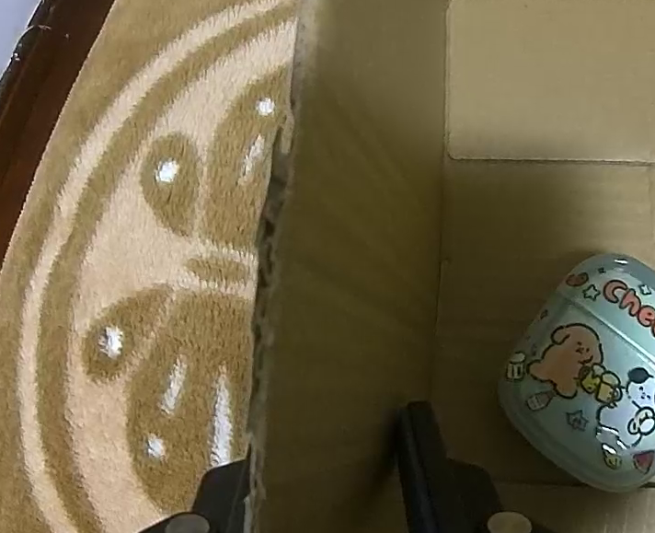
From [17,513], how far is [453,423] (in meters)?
0.212

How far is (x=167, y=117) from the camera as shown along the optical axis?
9.76 inches

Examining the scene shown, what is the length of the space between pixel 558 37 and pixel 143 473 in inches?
8.92

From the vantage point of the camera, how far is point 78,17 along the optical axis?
0.989 metres

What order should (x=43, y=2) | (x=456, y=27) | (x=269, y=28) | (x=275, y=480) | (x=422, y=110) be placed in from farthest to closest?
(x=43, y=2) → (x=269, y=28) → (x=456, y=27) → (x=422, y=110) → (x=275, y=480)

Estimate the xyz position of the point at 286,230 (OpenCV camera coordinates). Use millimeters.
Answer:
(-5, -5, 73)

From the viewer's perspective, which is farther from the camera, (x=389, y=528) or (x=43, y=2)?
(x=43, y=2)

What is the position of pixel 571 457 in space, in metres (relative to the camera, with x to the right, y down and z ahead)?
(0.061, 0.048, 0.128)

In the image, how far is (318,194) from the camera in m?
0.082

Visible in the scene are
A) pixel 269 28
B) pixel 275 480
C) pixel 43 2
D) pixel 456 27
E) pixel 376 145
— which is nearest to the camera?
pixel 275 480

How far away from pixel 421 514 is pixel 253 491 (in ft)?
0.103

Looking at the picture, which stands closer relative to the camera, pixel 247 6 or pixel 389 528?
pixel 389 528

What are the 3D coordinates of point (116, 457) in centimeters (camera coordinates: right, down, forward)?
(-8.8, 7.8, 21.4)

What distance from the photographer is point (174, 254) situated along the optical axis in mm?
227

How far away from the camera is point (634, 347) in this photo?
0.411 feet

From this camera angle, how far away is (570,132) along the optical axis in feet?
0.549

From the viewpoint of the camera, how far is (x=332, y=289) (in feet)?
0.288

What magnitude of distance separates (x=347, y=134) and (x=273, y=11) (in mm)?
181

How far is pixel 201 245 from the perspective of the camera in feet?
0.732

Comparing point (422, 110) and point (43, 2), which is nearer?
point (422, 110)

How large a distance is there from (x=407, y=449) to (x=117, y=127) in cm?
22.1

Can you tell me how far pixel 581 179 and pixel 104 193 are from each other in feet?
0.668

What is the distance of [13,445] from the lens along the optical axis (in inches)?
9.28
